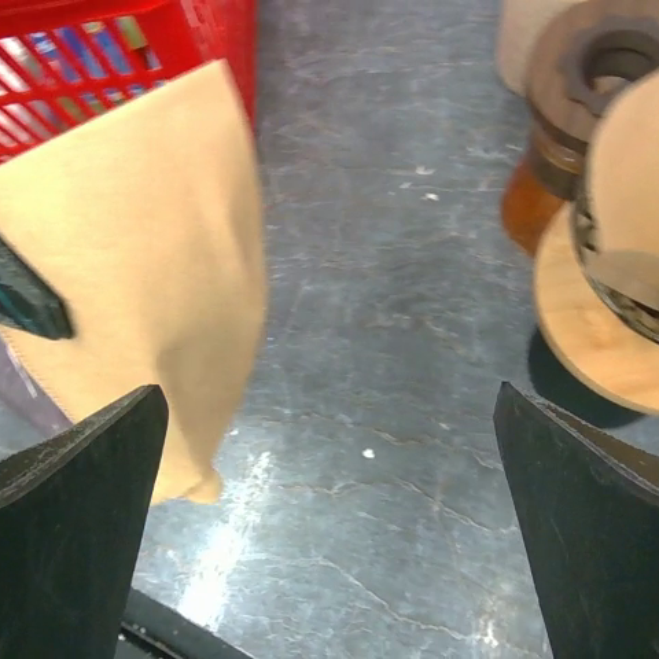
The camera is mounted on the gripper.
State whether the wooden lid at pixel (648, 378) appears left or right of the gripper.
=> Right.
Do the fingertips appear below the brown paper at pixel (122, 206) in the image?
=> Yes.
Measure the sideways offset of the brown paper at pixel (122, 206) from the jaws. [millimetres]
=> Left 47 mm.
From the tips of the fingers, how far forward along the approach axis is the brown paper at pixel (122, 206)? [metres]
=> 0.028 m.
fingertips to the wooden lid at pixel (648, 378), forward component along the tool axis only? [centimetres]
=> 6.4 cm.
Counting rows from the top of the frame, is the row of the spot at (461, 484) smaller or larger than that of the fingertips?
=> Larger.
